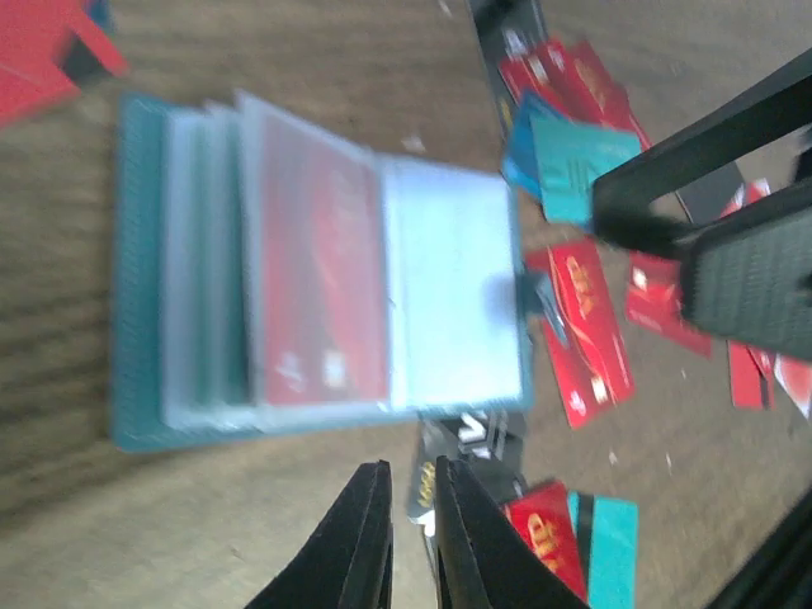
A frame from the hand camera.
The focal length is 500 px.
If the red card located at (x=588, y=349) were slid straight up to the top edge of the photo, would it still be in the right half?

yes

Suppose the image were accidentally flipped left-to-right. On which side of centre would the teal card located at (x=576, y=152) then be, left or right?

left

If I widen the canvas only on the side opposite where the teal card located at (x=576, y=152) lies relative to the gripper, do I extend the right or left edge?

left

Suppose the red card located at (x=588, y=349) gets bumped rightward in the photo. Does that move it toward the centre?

no

